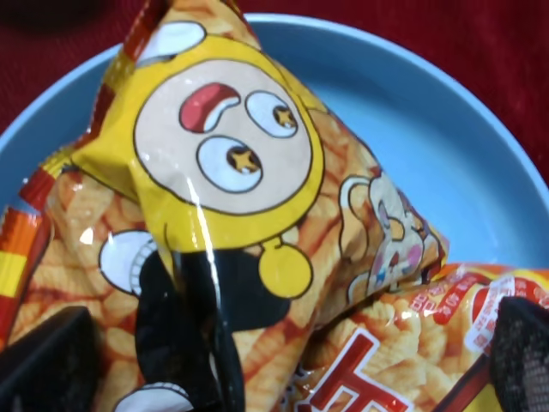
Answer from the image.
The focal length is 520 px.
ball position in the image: Not in frame
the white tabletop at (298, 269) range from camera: Not in frame
plate visible: Yes
the spot at (444, 354) observed depth: 117 millimetres
